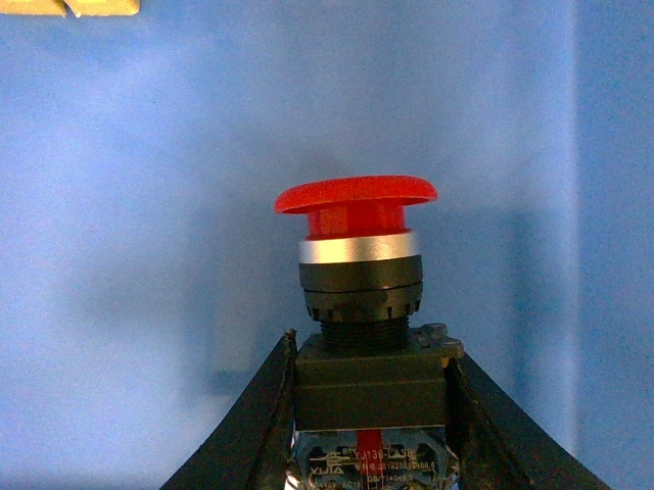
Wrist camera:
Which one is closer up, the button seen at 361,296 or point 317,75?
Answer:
the button seen at 361,296
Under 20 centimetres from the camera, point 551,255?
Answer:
yes
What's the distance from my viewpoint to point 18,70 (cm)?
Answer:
roughly 12.7 centimetres
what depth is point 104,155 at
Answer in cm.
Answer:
roughly 12.7 centimetres
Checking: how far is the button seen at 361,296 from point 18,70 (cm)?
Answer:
roughly 13.1 centimetres
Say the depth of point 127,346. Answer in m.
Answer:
roughly 0.126 metres
